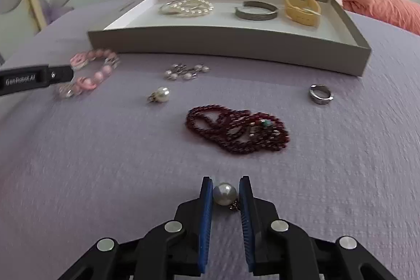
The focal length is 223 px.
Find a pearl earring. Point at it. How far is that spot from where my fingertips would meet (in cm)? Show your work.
Where the fingertips would meet: at (228, 188), depth ≈ 12.9 cm
Pearl earring: at (225, 194), depth ≈ 11.8 cm
Ahead = object depth − fingertip depth = 11.8 − 12.9 = -1.1 cm
Right of the fingertips ≈ -0.1 cm
Down from the fingertips ≈ 0.0 cm
Straight-line distance = √(ahead² + right² + down²) = √((-1.1)² + (-0.1)² + 0.0²) = 1.1 cm
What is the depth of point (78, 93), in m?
0.193
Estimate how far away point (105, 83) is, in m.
0.203
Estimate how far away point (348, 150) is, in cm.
14.5
